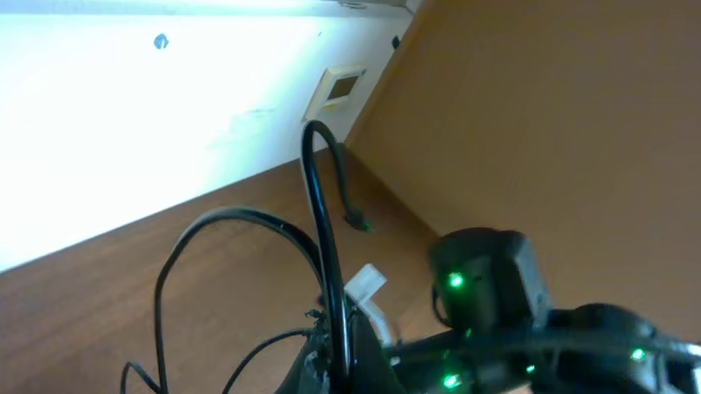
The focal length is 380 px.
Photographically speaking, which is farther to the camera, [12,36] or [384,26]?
[384,26]

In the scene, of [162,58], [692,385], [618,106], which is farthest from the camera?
[618,106]

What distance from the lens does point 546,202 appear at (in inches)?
30.65

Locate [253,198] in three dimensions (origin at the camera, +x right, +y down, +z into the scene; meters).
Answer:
(-0.201, 0.004, 0.787)

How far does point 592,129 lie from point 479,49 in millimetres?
258

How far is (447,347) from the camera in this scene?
0.280 metres

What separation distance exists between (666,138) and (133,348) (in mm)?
884

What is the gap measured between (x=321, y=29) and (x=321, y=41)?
2.4 cm

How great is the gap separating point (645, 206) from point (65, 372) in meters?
0.928

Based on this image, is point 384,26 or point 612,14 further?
point 384,26

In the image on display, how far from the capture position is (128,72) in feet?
1.420

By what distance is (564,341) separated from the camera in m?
0.243

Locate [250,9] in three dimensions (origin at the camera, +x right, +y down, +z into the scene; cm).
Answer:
(-13.1, -24.5, 49.9)

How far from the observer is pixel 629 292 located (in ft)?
2.427

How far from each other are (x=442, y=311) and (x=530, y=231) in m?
0.617

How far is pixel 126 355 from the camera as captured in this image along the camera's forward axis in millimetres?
503

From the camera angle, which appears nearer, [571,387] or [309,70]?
[571,387]

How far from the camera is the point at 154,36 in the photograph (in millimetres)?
425

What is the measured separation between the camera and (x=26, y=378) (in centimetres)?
44.4

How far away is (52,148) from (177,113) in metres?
0.155

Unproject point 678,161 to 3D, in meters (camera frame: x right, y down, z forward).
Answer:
(0.546, -0.060, 0.628)

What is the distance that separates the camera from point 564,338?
0.245 metres

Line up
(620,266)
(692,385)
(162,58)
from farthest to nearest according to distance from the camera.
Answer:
(620,266) → (162,58) → (692,385)
